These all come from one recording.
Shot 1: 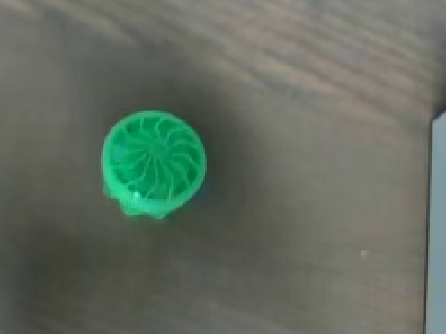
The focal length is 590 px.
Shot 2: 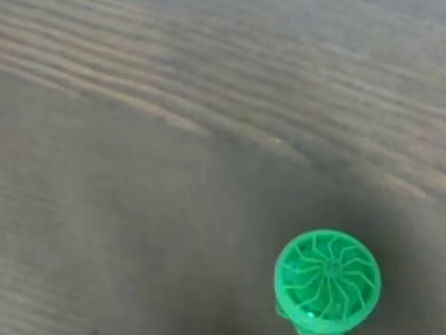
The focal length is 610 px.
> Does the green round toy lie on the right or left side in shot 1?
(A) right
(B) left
B
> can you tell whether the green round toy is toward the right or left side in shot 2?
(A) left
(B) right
B
